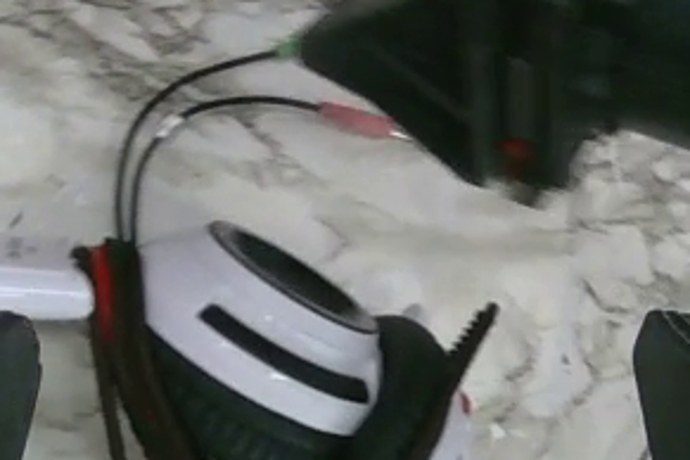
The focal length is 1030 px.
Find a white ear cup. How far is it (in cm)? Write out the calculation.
Pixel: (262, 323)
Edges: (142, 247), (375, 397)
Apparent span = sqrt((375 - 142)**2 + (397 - 247)**2) = 277 px
Real span ~ 8.8 cm
Distance from the camera = focal length * real span / apparent span = 1030 * 8.8 / 277 = 32.7 cm
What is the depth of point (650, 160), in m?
0.49
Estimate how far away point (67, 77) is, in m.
0.38
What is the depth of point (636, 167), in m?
0.48
